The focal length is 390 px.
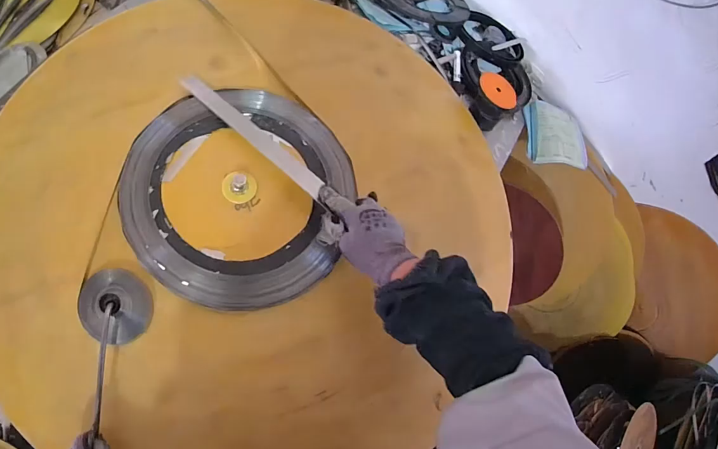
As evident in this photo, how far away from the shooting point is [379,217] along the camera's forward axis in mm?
491

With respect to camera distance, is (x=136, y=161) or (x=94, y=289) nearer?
(x=94, y=289)

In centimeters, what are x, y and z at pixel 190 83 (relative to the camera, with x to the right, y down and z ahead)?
(-27.4, -24.2, 58.6)

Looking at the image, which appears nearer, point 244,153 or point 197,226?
point 197,226

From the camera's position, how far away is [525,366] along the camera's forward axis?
342 millimetres

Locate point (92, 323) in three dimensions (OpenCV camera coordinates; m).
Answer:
(-0.347, 0.139, 0.422)

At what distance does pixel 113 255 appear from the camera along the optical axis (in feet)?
1.542

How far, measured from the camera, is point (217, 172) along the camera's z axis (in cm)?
54.4

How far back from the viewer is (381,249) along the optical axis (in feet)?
1.525

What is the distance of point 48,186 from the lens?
46.1 centimetres

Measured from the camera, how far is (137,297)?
17.62 inches

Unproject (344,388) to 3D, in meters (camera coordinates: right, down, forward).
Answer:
(-0.010, 0.219, 0.496)

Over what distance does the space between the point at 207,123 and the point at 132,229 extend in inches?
8.20

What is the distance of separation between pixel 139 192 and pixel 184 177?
7.1cm

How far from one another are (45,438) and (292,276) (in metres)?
0.442

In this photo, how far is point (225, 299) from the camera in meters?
0.494

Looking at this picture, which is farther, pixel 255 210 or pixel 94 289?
pixel 255 210

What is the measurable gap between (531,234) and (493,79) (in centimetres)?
60.7

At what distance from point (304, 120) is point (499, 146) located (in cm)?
47.1

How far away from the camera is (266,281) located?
0.520m

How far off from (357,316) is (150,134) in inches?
16.46
